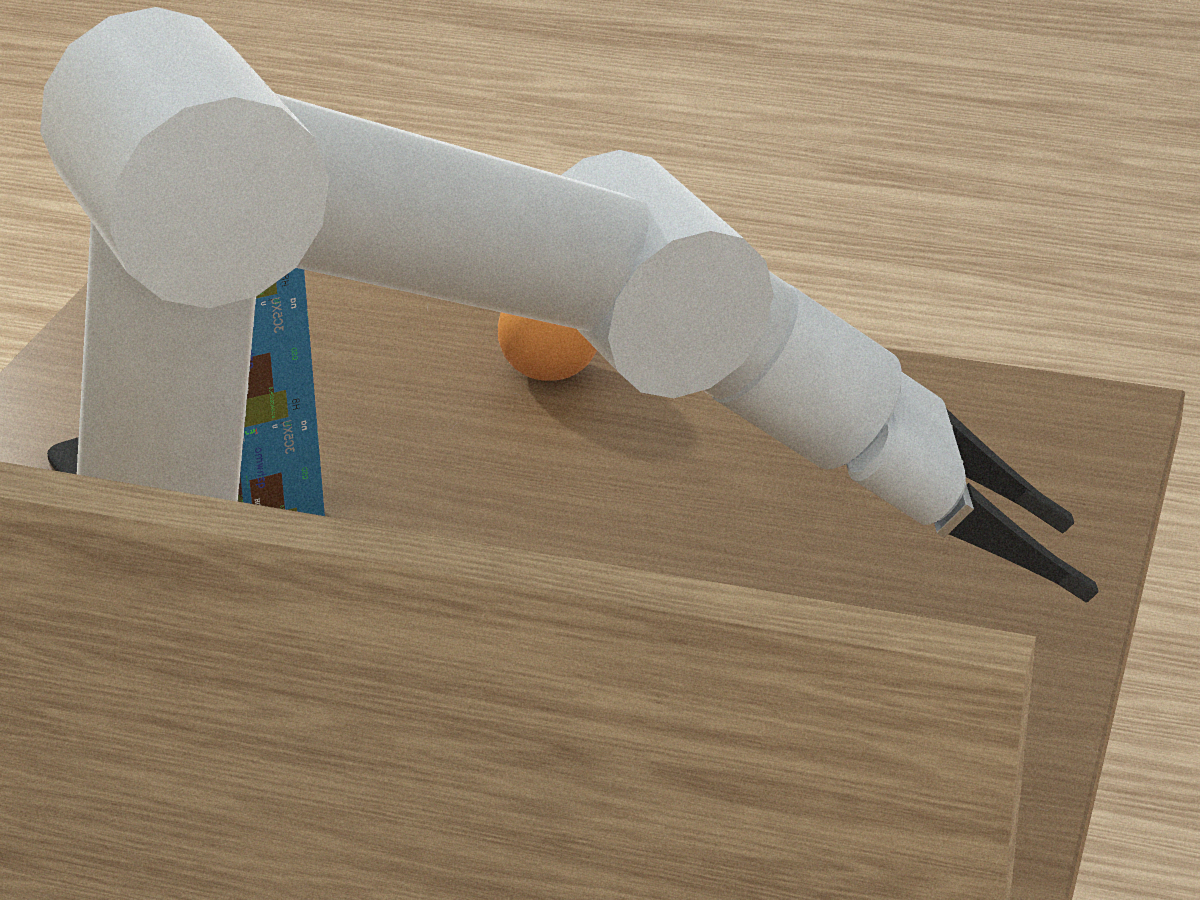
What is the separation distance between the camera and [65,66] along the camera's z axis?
43.77 inches

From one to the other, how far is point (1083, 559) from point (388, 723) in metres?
0.820

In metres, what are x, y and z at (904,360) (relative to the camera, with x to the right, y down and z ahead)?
(0.213, -0.063, 1.830)

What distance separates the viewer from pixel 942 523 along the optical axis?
4.607 feet

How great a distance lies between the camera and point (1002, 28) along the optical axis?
4438mm

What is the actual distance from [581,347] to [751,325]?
447mm

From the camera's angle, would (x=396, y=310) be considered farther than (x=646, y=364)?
Yes

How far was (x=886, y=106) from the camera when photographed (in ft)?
13.736

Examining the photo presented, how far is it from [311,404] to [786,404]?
0.376m

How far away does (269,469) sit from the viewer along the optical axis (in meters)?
1.635

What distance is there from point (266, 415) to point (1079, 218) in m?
2.443

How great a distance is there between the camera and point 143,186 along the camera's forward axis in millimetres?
1050

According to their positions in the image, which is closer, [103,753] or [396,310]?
[103,753]

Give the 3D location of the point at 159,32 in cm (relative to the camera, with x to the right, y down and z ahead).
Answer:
(-18.6, -17.6, 110.3)

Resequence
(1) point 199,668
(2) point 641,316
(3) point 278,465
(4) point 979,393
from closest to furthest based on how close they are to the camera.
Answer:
(1) point 199,668 → (2) point 641,316 → (3) point 278,465 → (4) point 979,393

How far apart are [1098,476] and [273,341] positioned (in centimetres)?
54.1

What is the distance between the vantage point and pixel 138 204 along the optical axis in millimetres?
1053

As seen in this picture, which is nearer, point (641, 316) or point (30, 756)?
point (30, 756)

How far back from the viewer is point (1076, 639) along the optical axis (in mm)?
1556

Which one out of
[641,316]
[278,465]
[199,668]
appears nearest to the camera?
[199,668]

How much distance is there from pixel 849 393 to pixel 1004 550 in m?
0.135

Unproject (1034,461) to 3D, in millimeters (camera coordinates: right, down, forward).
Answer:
(285, 8, 1719)

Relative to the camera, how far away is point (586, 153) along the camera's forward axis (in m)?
4.059
